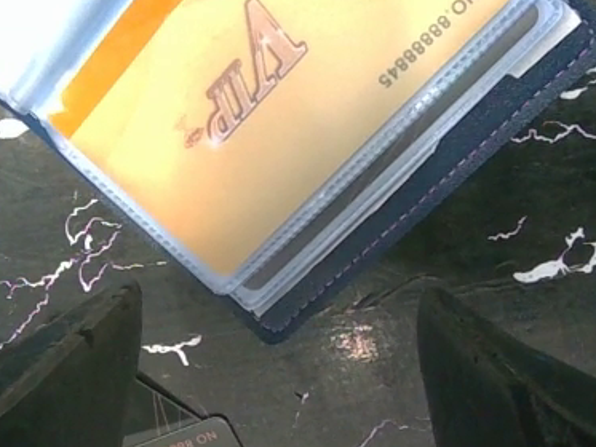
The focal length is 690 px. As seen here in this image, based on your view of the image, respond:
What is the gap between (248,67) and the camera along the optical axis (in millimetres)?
141

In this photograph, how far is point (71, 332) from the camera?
0.369 feet

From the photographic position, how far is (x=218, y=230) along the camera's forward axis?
0.154 metres

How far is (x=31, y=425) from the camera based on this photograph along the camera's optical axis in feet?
0.284

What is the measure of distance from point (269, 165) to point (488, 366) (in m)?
0.067

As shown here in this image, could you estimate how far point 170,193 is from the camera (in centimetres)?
15.2

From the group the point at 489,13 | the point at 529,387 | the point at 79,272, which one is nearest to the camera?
the point at 529,387

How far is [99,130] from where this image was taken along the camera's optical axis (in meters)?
0.149

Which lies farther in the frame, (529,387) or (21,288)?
(21,288)

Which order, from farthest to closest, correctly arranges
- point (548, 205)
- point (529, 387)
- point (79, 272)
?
point (79, 272) > point (548, 205) > point (529, 387)

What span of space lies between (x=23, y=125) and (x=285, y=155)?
67 mm

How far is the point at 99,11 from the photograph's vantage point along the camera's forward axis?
13.9 cm

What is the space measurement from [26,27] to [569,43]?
11.0 centimetres

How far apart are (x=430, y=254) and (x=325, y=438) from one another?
0.059m

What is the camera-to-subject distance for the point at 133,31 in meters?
0.141

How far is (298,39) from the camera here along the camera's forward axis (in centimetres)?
13.8

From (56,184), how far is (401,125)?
0.281 ft

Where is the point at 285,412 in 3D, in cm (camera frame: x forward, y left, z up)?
(18.2, 0.3, -5.0)

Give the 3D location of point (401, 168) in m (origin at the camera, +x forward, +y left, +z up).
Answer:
(0.146, -0.022, 0.012)

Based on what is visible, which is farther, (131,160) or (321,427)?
(321,427)

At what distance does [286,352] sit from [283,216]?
0.139 feet

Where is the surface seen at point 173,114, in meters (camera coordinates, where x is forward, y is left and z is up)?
(0.146, 0.026, 0.023)

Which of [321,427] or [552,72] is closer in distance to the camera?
[552,72]
